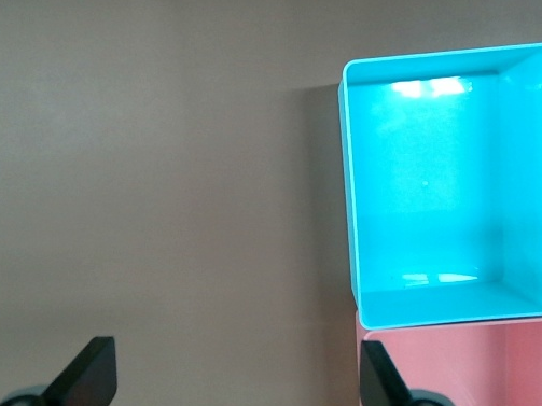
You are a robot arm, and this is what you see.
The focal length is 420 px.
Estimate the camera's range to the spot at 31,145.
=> Approximately 58.4 cm
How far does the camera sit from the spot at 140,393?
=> Approximately 62.8 cm
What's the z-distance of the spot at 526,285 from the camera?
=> Approximately 55.0 cm
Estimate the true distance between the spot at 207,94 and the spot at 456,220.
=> Approximately 39.3 cm
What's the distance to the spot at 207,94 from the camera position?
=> Approximately 57.4 cm
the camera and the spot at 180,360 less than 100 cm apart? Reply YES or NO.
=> YES
